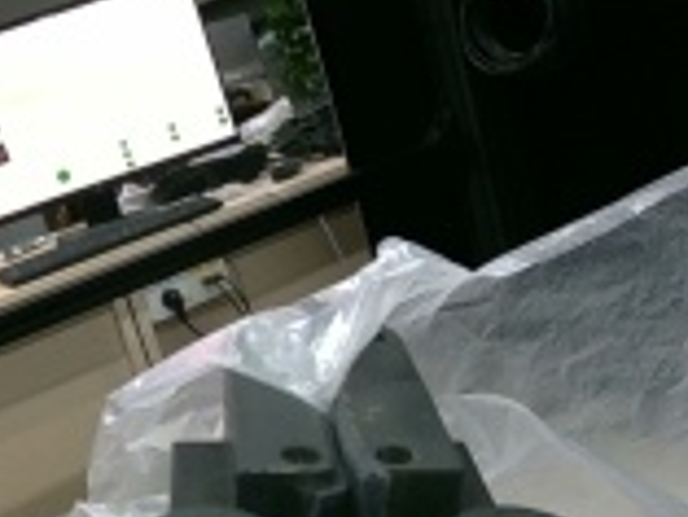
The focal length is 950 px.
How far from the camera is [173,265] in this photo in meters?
1.569

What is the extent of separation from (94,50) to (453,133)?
0.782m

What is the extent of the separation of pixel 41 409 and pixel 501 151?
91.8 cm

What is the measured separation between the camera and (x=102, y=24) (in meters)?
1.856

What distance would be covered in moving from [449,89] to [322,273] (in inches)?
22.27

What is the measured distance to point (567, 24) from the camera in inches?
52.89

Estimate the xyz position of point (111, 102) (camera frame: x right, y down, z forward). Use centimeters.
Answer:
(-46.7, -31.0, 188.4)

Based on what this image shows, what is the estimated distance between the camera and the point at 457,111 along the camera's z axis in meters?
1.459

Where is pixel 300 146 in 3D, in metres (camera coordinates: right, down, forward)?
(-0.108, -0.255, 2.222)

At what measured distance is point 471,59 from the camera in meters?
1.410

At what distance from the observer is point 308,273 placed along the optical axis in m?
1.895

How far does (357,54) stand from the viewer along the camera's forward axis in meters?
1.454

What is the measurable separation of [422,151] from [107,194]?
0.772m

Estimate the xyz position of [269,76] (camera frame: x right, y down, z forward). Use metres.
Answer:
(-0.446, -1.042, 5.554)

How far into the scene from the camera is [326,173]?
70.49 inches

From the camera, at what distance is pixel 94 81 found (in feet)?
6.122

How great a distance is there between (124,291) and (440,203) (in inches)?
20.54
